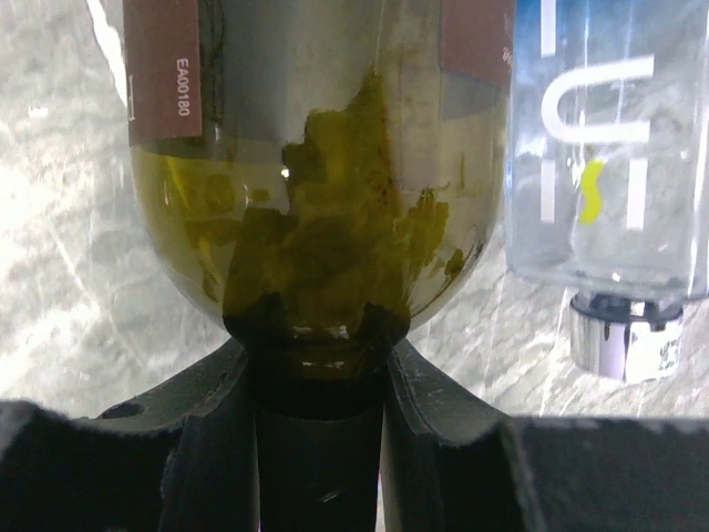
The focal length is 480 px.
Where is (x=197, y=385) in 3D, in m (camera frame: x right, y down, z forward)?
(-0.029, 0.022, 0.088)

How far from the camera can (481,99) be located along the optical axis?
0.077 meters

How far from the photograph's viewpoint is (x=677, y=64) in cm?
11.5

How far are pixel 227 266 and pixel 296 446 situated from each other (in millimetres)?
45

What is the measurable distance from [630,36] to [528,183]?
0.152 feet

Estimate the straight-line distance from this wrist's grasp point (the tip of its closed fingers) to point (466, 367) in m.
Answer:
0.094

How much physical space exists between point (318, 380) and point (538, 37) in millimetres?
113

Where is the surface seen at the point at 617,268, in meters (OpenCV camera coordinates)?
(0.077, 0.001, 0.140)

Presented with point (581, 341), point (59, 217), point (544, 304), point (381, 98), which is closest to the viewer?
point (381, 98)

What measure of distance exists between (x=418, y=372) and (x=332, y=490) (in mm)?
33

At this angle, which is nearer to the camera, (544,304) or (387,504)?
(387,504)

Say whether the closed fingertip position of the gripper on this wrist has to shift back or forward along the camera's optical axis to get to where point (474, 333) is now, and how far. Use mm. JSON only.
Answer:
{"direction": "forward", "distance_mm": 64}

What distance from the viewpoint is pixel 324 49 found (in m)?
0.066

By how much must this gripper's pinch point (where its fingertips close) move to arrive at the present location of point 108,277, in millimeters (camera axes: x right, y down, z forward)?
(-70, -15, 1)

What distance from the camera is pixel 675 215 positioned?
4.91 inches

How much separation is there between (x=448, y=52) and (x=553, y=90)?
81mm

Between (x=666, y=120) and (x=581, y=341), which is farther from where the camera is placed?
(x=581, y=341)

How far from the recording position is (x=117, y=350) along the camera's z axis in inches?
6.16

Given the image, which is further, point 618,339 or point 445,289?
point 618,339

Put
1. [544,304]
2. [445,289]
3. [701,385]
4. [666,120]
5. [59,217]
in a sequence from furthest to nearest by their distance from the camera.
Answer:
[701,385] → [544,304] → [59,217] → [666,120] → [445,289]

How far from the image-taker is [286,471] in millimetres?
103

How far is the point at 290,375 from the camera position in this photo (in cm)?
9.5

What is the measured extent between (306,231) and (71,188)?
0.102 metres

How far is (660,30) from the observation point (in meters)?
0.116

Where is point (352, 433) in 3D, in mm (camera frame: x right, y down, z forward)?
(0, 35, 100)

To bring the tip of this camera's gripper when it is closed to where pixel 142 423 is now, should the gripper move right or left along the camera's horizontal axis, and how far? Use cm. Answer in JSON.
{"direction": "left", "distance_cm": 2.1}

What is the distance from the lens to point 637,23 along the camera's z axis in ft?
0.388
